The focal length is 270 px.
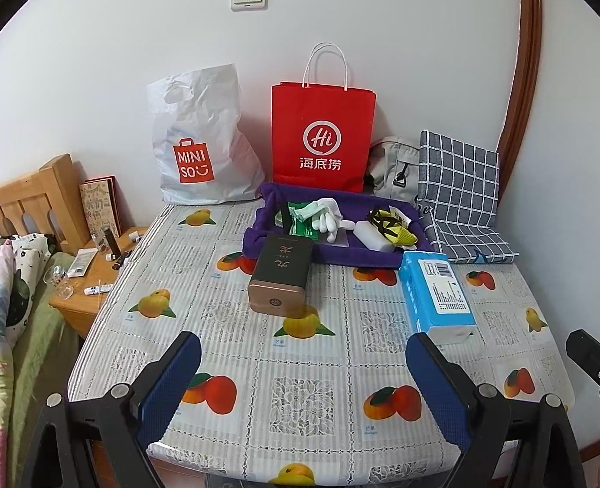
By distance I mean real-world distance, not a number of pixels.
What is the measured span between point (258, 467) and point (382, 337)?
0.25 meters

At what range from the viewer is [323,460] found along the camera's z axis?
23.1 centimetres

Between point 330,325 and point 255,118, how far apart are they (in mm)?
554

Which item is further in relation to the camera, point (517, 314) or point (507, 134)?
point (507, 134)

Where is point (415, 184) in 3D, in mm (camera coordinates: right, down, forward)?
(287, -151, 614)

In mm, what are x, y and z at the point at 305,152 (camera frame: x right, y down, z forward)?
(13, -214, 596)

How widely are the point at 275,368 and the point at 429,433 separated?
23.0 cm

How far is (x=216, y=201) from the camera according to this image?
60.1cm

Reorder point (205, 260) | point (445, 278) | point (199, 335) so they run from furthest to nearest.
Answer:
1. point (205, 260)
2. point (445, 278)
3. point (199, 335)

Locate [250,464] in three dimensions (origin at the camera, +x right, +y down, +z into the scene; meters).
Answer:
(-0.058, 0.249, 0.223)

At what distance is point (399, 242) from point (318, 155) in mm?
277

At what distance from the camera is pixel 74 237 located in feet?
2.34

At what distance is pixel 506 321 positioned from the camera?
38.6cm

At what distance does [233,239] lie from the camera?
1.717ft

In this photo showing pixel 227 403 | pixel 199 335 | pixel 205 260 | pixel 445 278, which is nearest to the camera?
pixel 227 403

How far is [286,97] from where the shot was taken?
20.28 inches

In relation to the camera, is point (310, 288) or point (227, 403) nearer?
point (227, 403)

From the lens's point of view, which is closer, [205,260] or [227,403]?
[227,403]

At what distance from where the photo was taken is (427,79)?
568mm

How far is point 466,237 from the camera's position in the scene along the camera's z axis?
21.69 inches

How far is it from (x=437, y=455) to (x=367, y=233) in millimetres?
404

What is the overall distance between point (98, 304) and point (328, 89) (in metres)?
0.79

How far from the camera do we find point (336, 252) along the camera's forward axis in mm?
466
